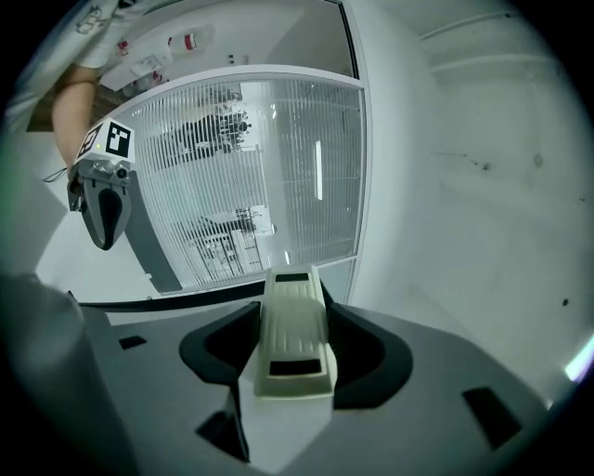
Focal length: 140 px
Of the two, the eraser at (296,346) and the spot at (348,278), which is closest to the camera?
the eraser at (296,346)
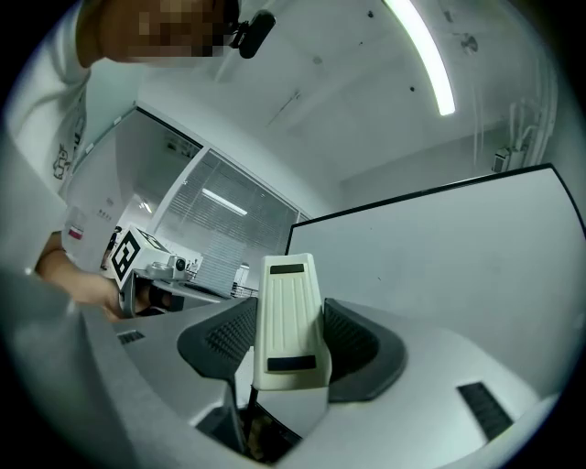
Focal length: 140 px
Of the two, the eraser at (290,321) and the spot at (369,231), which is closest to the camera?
the eraser at (290,321)
